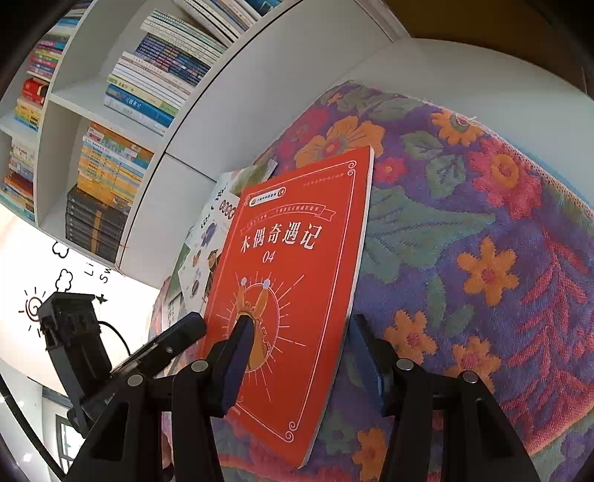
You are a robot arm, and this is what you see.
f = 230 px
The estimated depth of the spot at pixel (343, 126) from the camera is 20.6 cm.
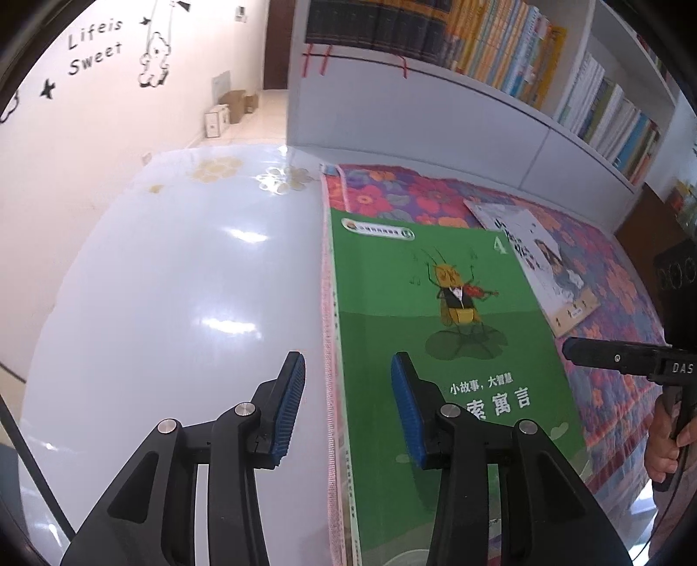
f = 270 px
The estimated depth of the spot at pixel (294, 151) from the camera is 40.2 cm.
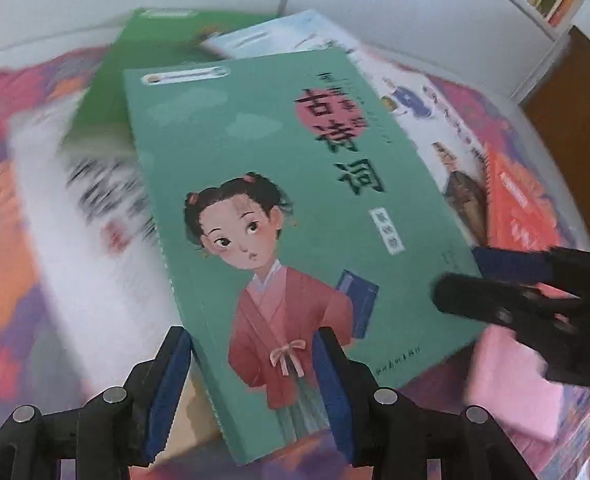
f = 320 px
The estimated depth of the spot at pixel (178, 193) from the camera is 14.4 cm.
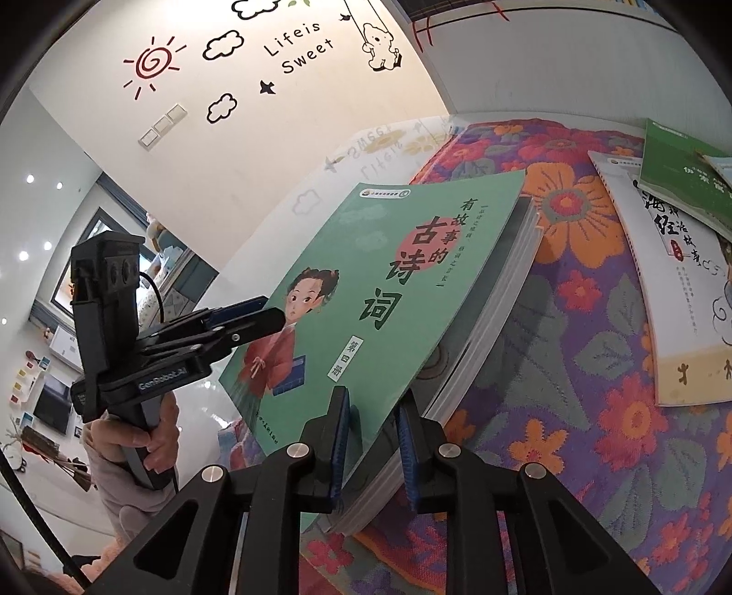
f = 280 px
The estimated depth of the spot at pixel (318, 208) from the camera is 40.3 cm.
